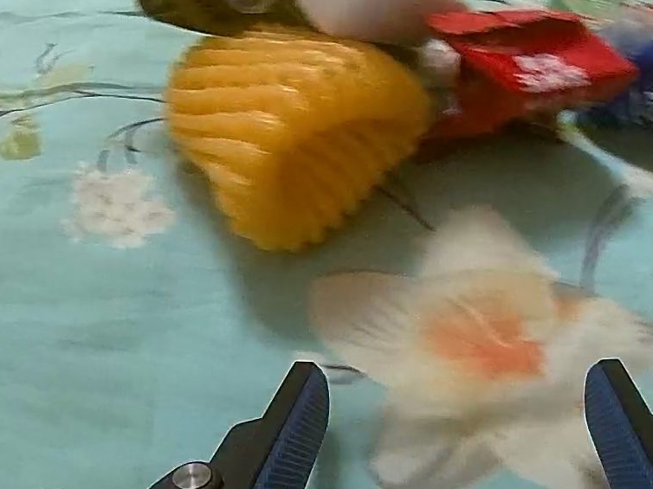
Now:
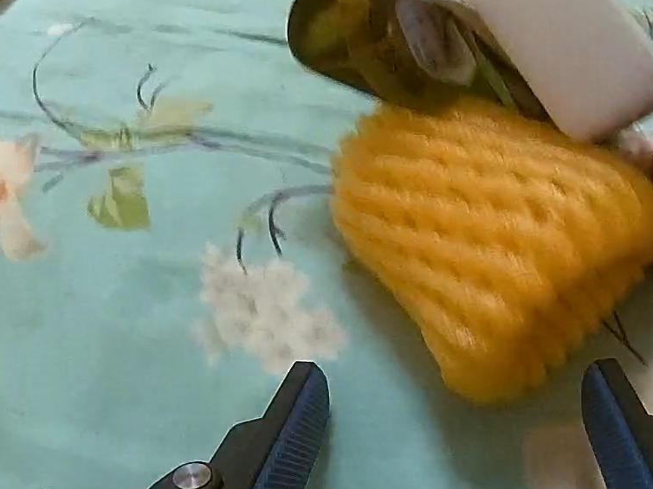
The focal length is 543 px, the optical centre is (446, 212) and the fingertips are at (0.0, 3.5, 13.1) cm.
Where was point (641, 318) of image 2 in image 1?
[432, 194]
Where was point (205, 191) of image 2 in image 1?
[82, 126]
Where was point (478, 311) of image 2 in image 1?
[248, 159]
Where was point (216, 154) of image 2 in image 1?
[93, 100]
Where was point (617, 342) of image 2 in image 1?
[405, 212]
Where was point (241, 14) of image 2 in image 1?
out of view
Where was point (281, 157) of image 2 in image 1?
[142, 97]
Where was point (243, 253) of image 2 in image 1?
[105, 165]
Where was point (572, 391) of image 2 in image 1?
[354, 250]
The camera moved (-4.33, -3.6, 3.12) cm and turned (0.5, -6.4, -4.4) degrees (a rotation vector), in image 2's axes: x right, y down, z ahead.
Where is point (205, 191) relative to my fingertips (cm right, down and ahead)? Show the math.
Match in image 1: (82, 126)
Lens distortion: too large to triangulate
Depth ≈ 16.1 cm
Right of the camera ≈ -7.7 cm
Down from the camera ≈ -0.7 cm
From the fingertips = (right, down, depth) - fingertips = (-7.7, -0.7, 16.1) - (0.0, 3.5, 13.1) = (-7.7, -4.2, 3.0) cm
Between the fingers? no
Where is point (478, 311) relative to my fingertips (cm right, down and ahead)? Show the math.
Match in image 1: (248, 159)
Lens distortion: too large to triangulate
Depth ≈ 10.9 cm
Right of the camera = (x - centre x) × depth / focal length = (478 - 446) × 10.9 / 543 = 0.6 cm
Down from the camera = (y - centre y) × depth / focal length = (311 - 212) × 10.9 / 543 = 2.0 cm
From the fingertips = (right, down, depth) - fingertips = (0.6, 2.0, 10.9) - (0.0, 3.5, 13.1) = (0.6, -1.5, -2.2) cm
Between the fingers? no
